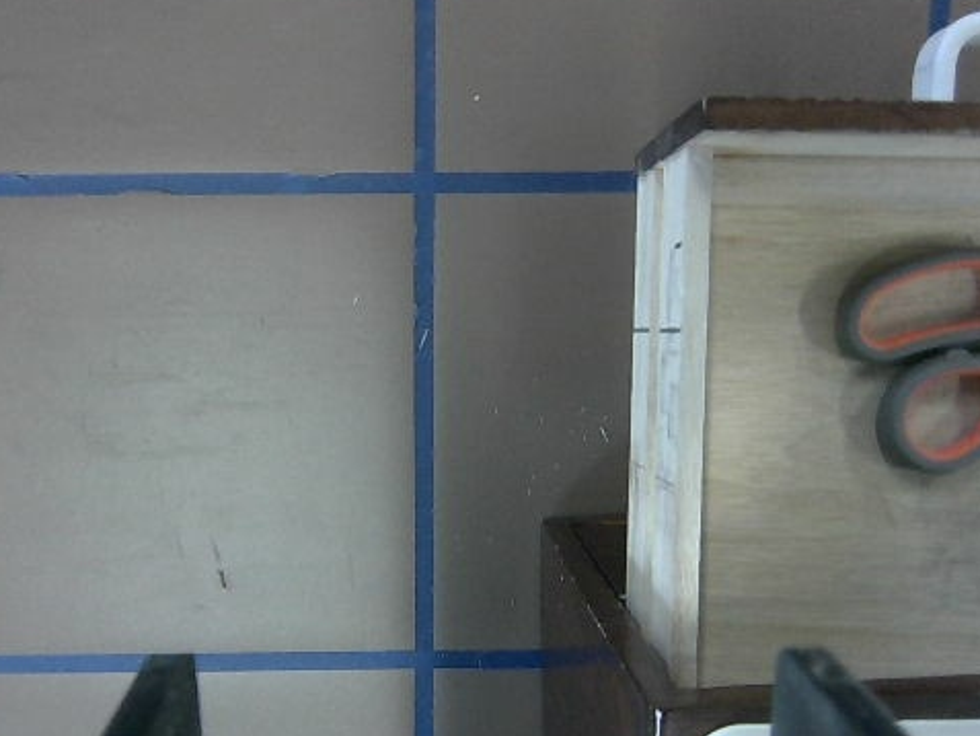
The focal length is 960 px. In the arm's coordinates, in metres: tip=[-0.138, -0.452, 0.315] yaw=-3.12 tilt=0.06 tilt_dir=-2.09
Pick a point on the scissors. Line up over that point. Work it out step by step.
Scissors: at (968, 315)
Going straight down, the gripper lands at: (436, 408)
Gap right in the image ~ 0.185 m
Gap up in the image ~ 0.046 m
Image right, in the arm's axes = (cos(yaw), sin(yaw)) = (cos(-3.12), sin(-3.12)) = (-1.000, -0.022)
Image up, in the arm's axes = (-sin(yaw), cos(yaw)) = (0.022, -1.000)
Move = gap right * image right + gap up * image up = 0.185 * (-1.000, -0.022) + 0.046 * (0.022, -1.000) = (-0.184, -0.050) m
Target = tip + move = (-0.138, -0.452) + (-0.184, -0.050) = (-0.322, -0.502) m
Distance to move = sqrt((-0.184)**2 + (-0.050)**2) = 0.191 m
Lined up already (within 0.02 m)? 0.191 >= 0.02, so no
